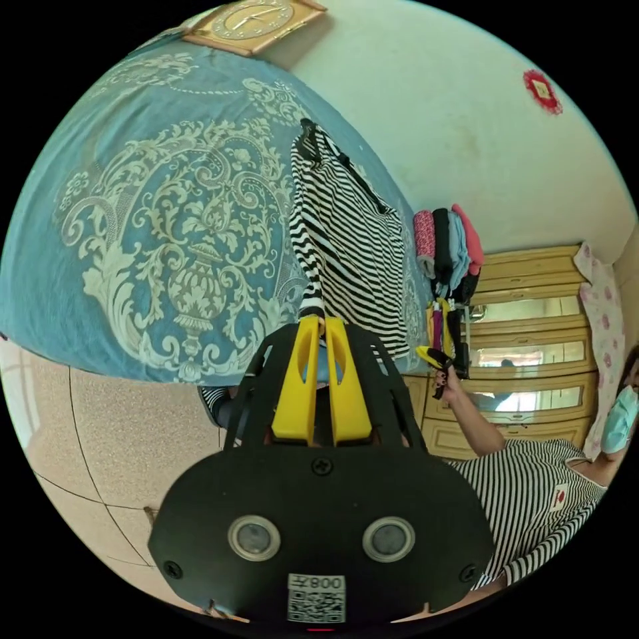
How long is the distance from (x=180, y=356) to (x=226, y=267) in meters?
0.11

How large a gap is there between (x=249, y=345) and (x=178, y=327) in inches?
3.29

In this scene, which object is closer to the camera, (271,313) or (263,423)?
(263,423)

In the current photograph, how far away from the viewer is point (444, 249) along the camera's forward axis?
0.78m

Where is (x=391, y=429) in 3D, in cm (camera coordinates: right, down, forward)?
(2.6, 4.0, 6.1)

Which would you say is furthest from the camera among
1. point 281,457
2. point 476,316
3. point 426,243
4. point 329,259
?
point 476,316

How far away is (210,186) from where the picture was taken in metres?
0.18

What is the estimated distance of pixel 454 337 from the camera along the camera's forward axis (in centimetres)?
81.7

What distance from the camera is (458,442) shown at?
113.1 cm

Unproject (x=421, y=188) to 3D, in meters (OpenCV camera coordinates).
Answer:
(0.563, -0.769, 0.804)

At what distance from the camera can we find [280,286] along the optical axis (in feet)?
0.84

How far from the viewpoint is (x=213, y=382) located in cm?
19.9

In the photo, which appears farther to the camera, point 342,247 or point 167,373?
point 342,247

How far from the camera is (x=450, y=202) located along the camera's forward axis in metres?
0.83

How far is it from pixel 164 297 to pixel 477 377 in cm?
178.1

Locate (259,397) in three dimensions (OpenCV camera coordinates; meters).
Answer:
(-0.026, 0.030, 0.072)

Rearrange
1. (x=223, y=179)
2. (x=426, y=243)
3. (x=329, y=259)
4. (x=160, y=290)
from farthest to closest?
(x=426, y=243) > (x=329, y=259) > (x=223, y=179) > (x=160, y=290)

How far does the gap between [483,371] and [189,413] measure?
1858 mm

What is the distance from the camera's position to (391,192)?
2.285 feet

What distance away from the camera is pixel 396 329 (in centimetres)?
52.9

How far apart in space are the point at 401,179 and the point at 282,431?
3.843 feet

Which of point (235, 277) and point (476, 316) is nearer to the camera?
point (235, 277)

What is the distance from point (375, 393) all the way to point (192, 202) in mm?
264
